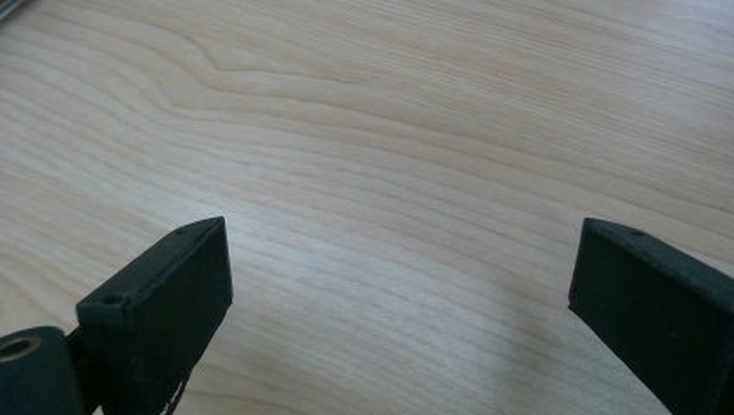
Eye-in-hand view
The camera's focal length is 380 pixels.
### Give me the range from the camera to the spot at 456,106. Roughly is fine. Tell me briefly.
150 mm from the camera.

### How far would I have to move to get from the spot at 359,163 to the spot at 456,106 in a straight line? Roughly is fine. Tell me briefly.
Around 47 mm, point to point.

### Estimate depth: the spot at 103,272. Roughly is fine. Tell me briefly.
The camera is 124 mm from the spot at 103,272.

### what depth is the spot at 149,120 at
Roughly is fine. Tell me briefly.
About 153 mm.

### Can you tell if the spot at 452,239 is closer to the camera than the spot at 495,389? (Y/N)
N

### Say the depth of the spot at 359,163. Roughly is fine. Tell me briefly.
Estimated at 140 mm.

